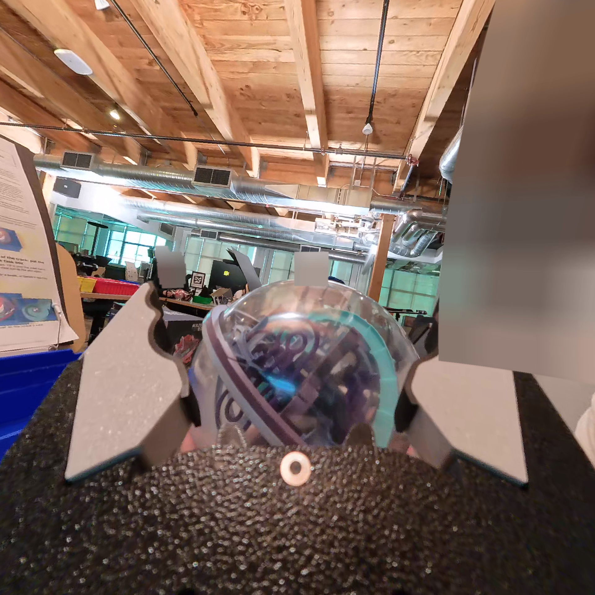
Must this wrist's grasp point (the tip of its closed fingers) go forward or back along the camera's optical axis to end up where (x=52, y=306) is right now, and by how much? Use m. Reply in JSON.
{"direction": "forward", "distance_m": 0.311}

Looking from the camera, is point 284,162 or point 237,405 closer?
point 237,405

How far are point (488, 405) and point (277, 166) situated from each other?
516.5 cm

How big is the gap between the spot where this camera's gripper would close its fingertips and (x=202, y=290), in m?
5.03

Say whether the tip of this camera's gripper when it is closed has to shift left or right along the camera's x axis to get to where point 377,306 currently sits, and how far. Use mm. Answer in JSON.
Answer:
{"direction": "right", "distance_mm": 51}

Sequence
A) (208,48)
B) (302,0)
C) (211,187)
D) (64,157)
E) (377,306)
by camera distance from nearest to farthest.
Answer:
(377,306) → (302,0) → (208,48) → (211,187) → (64,157)

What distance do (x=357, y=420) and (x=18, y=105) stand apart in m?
6.84

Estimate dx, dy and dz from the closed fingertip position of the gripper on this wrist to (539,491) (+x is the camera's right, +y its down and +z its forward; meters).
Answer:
(0.049, 0.054, -0.102)

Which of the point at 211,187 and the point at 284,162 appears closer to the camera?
the point at 211,187

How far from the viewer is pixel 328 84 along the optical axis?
2795mm

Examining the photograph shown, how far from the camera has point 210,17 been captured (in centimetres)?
234.1

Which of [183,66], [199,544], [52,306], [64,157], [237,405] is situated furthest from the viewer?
[64,157]

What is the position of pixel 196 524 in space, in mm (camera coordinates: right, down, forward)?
(-17, 39, 43)

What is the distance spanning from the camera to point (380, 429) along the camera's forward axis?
0.390 ft

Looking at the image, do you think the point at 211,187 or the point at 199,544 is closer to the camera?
the point at 199,544

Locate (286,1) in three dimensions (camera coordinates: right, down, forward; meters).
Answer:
(-0.080, -2.102, 1.770)

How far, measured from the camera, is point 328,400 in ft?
0.39

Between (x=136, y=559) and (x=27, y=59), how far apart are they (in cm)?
557.4

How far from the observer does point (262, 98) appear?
3.17 m

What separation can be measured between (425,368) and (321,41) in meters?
3.34

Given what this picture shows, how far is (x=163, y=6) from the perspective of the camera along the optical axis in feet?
6.95

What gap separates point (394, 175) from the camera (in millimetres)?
4194

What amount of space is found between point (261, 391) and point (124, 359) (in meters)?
0.06

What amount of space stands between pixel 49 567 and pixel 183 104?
4.78 m

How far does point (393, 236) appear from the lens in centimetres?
429.5

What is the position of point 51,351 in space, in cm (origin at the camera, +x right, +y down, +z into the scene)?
(-41.4, 9.1, 41.9)

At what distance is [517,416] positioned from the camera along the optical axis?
64mm
